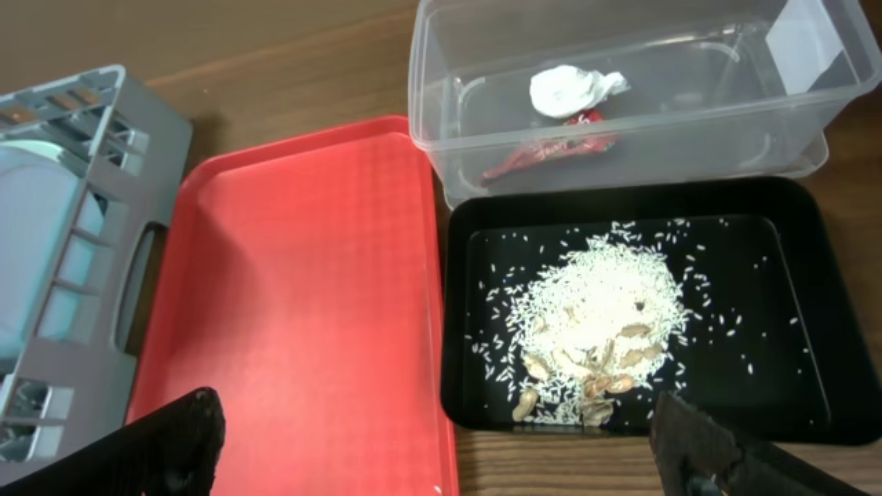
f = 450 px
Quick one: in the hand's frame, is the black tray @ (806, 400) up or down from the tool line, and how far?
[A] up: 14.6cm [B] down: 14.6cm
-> [B] down: 14.6cm
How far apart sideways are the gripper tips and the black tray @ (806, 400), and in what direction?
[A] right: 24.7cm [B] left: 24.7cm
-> [A] right: 24.7cm
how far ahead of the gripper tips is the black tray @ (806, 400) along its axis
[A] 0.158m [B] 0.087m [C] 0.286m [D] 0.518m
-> [A] 0.158m
